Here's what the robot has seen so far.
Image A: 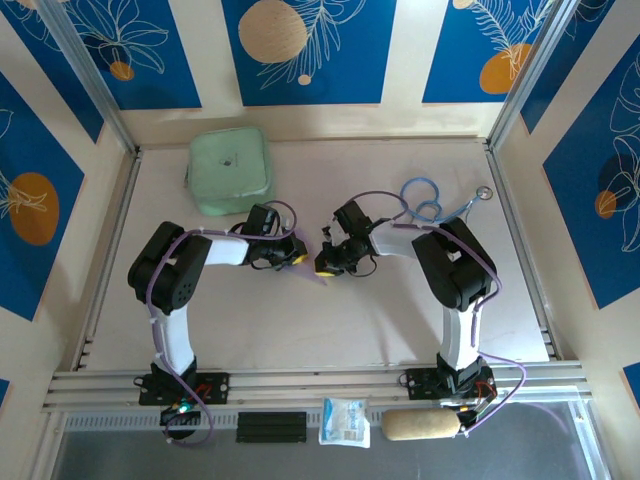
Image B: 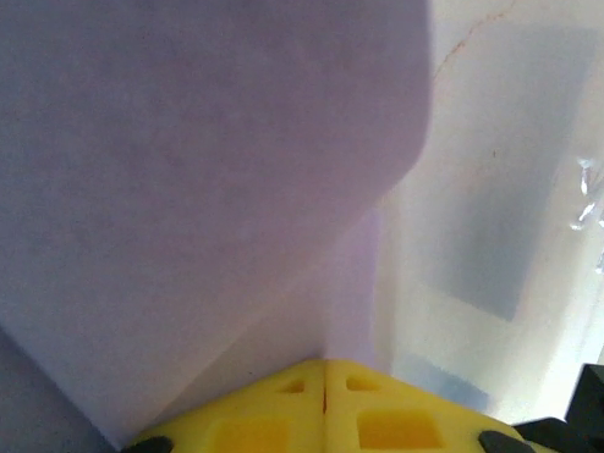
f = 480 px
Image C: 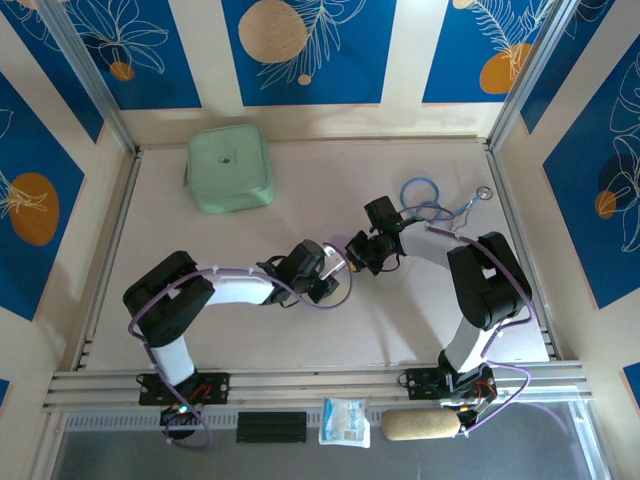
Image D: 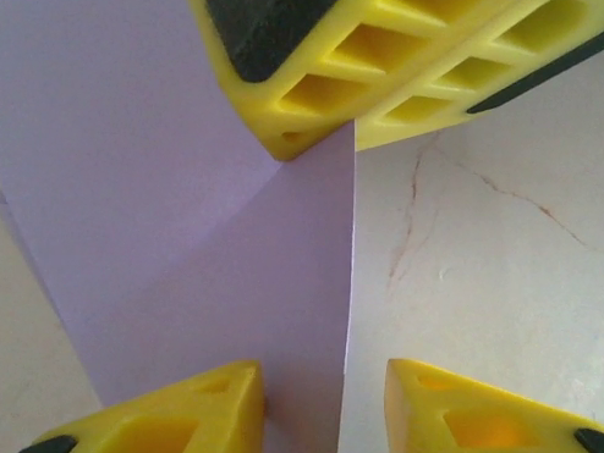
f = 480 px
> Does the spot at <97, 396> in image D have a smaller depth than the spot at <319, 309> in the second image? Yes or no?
No
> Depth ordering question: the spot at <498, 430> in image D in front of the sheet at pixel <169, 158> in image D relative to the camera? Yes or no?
Yes
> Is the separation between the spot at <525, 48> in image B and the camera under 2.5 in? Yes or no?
No
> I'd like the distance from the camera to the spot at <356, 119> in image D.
2.9 in
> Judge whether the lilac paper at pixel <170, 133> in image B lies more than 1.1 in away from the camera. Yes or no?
Yes
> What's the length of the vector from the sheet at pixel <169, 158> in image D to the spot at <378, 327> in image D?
2.7 in
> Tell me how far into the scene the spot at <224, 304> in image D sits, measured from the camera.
4.6 in
